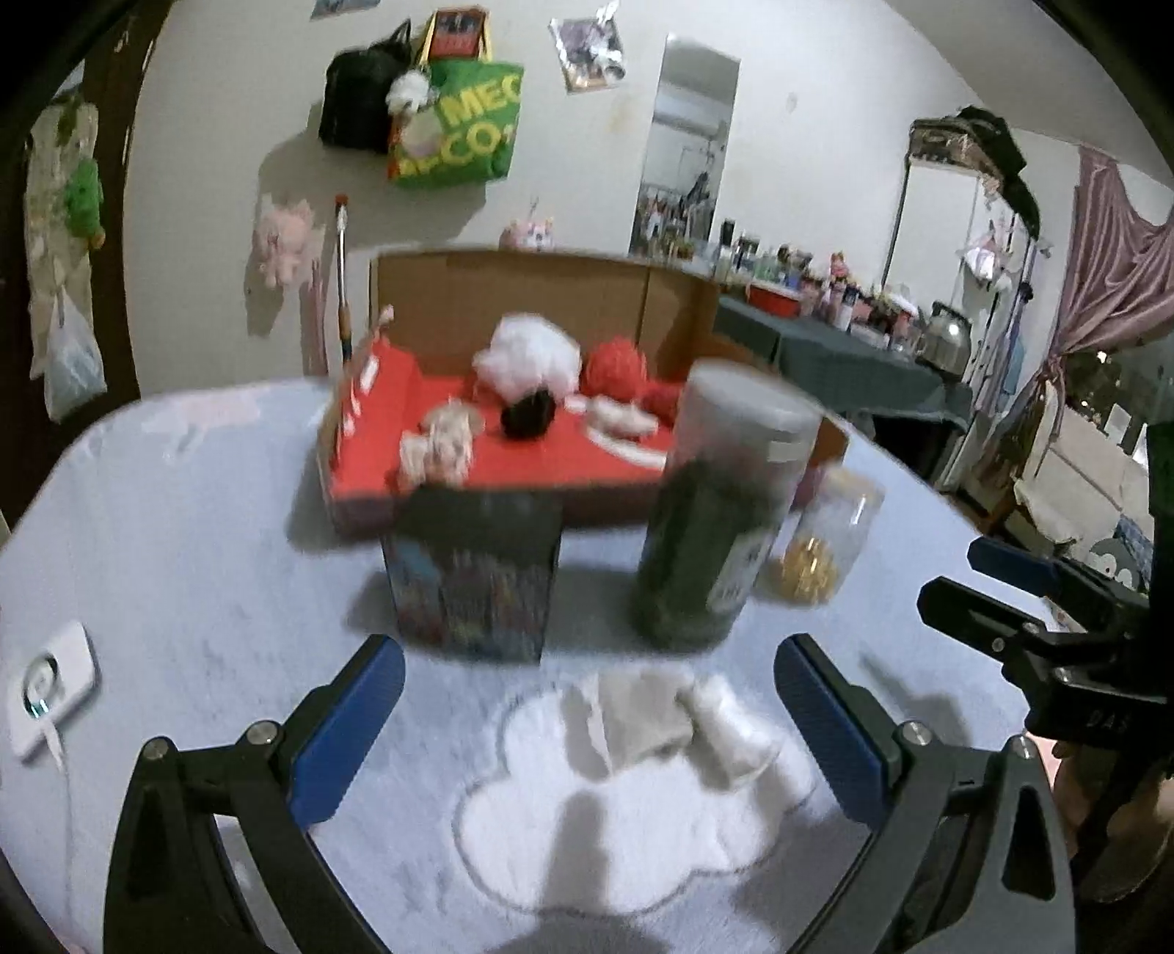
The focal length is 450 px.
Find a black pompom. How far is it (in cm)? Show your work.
Location: (527, 416)
Endpoints: (503, 431), (556, 404)
Apparent span = √((556 − 503)² + (431 − 404)²) = 59 px
Actual span ≈ 4.6 cm
Distance = focal length × actual span / apparent span = 450 × 4.6 / 59 = 35.1 cm
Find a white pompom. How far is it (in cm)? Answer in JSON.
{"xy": [523, 358], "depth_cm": 37.2}
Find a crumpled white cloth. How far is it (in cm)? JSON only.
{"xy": [660, 723], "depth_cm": 16.4}
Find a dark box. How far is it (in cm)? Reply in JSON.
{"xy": [472, 580], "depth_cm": 16.4}
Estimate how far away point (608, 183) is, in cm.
114.0
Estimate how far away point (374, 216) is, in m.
0.993
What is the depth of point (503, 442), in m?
0.344
